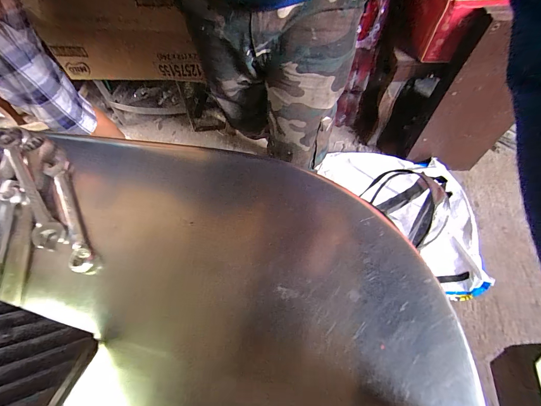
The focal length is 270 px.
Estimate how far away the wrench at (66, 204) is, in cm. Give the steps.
Opposite edges: (55, 152), (88, 273)
Actual size across the view ≈ 12.6 cm
Apparent size = √((88 − 55)² + (273 − 152)²) = 125 px
Distance = focal length × actual size / apparent size = 270 × 12.6 / 125 = 27.2 cm
